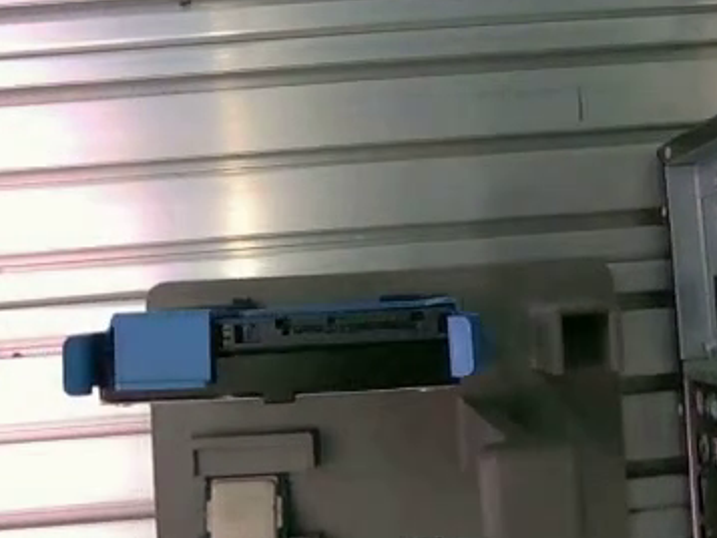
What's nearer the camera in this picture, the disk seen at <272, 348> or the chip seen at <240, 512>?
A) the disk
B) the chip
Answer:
A
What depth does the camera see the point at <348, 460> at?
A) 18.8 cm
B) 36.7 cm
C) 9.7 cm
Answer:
B
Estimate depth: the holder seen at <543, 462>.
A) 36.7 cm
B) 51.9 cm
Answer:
A
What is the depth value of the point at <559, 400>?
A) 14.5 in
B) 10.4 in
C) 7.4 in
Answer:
A
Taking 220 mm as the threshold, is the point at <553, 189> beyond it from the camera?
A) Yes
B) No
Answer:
A
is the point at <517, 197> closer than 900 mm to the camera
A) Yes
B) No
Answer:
A
